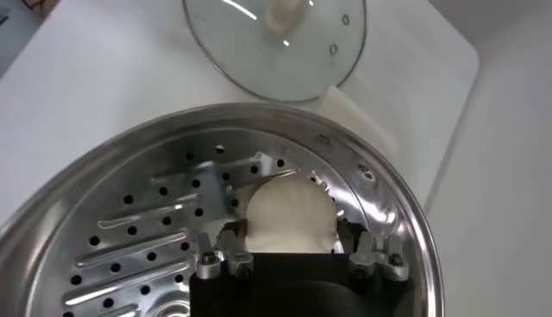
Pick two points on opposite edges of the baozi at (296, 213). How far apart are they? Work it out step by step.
Actual span ≈ 7.4 cm
Endpoints: (246, 213), (336, 213)
Span in the image = 336 - 246 = 90 px
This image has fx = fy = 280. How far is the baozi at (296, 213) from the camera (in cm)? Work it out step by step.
Distance from the camera = focal length × actual span / span in the image = 280 × 7.4 / 90 = 23.0 cm
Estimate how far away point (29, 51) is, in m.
0.309
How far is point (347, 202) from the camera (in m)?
0.259
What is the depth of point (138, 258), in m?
0.208
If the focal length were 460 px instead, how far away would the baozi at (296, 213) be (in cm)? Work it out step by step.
Distance from the camera = focal length × actual span / span in the image = 460 × 7.4 / 90 = 37.8 cm
